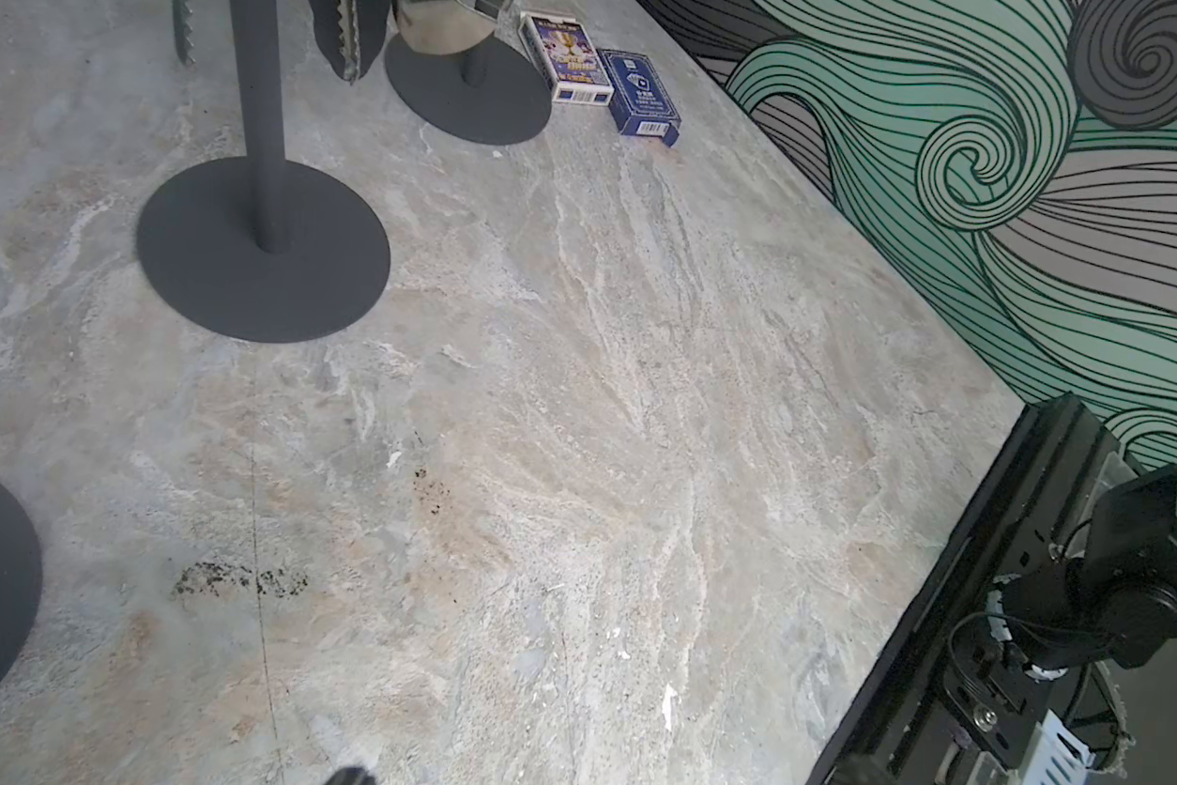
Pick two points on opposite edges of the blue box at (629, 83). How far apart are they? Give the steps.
Real span ≈ 10.1 cm
Endpoints: (612, 49), (656, 137)
Span in the image = √((656 − 612)² + (137 − 49)²) = 98 px
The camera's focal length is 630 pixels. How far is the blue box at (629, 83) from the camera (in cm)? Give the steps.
Depth = focal length × real span ÷ span in the image = 630 × 10.1 ÷ 98 = 64.9 cm
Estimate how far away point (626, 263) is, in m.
0.516
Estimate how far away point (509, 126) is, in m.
0.543
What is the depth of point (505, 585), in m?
0.356
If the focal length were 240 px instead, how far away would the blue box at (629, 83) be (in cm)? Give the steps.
Depth = focal length × real span ÷ span in the image = 240 × 10.1 ÷ 98 = 24.7 cm
